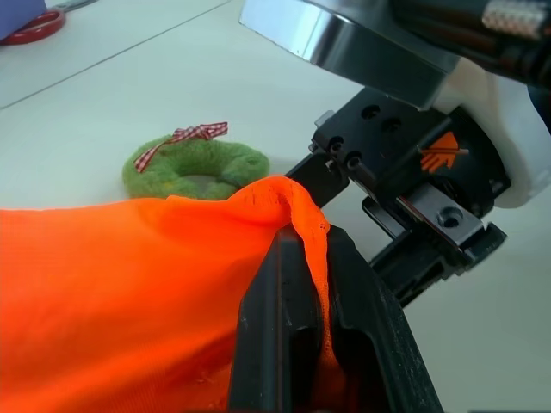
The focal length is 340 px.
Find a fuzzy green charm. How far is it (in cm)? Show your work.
Position in the image: (236, 165)
Endpoints: (124, 165), (268, 169)
Size in the image = sqrt((268 - 124)^2 + (169 - 165)^2) = 144 px
Physical size: about 8.2 cm
Distance from the camera = focal length * physical size / size in the image = 340 * 8.2 / 144 = 19.4 cm
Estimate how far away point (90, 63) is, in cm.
31.0
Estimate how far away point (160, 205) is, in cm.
14.1
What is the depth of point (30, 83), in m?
0.28
